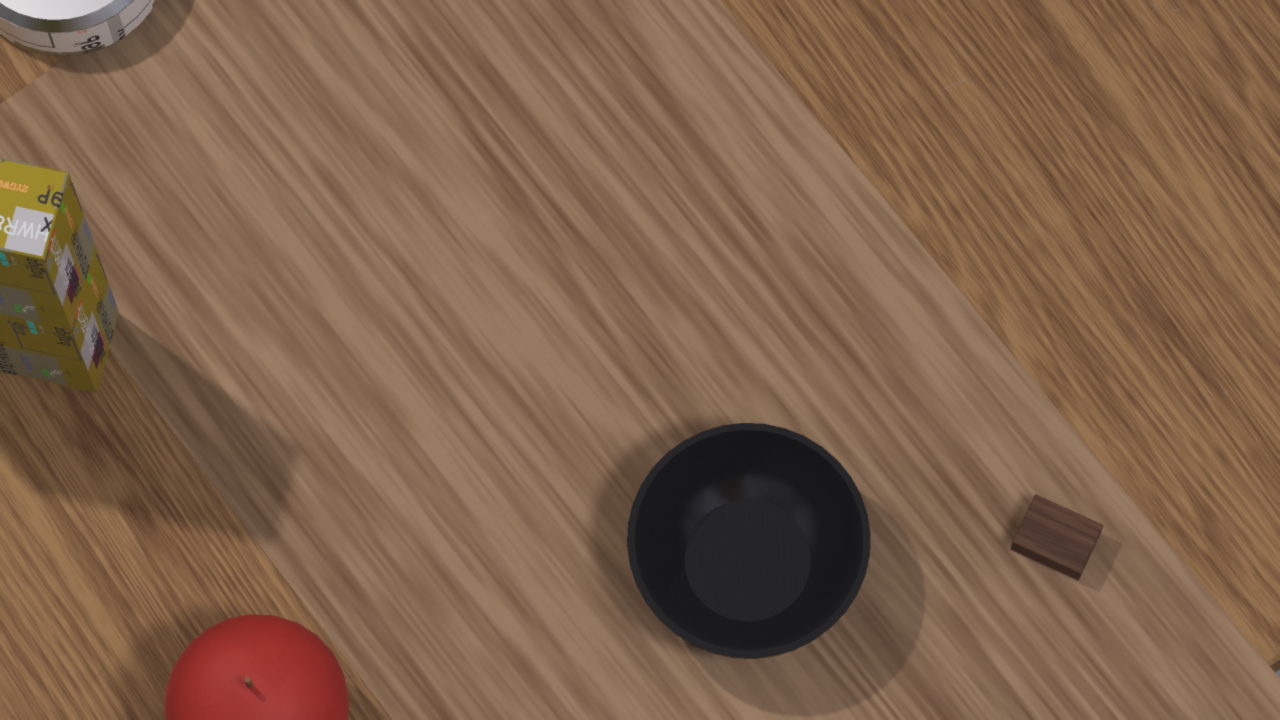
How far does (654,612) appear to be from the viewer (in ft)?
6.040

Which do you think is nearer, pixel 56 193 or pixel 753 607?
pixel 56 193

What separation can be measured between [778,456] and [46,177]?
1.067 feet

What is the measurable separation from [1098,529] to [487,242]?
0.281 meters

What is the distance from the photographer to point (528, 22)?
195.7cm

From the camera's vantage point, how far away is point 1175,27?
195.5 cm

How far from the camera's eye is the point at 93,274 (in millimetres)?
1847

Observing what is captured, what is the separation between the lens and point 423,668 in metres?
1.871

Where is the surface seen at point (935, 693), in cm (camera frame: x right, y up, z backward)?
(11.9, -13.5, -186.6)

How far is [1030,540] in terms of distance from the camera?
6.145 ft

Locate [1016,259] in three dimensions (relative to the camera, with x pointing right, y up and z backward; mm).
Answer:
(157, 42, -1924)

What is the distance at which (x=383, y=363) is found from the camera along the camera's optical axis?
6.269 ft

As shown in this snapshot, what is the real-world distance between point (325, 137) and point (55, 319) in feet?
0.574

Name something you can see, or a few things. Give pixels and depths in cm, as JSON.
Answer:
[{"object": "block", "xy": [1056, 537], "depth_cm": 187.3}]

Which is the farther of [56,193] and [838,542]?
[838,542]

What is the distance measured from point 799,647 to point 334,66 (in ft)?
1.071

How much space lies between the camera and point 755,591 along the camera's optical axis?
1.876 metres
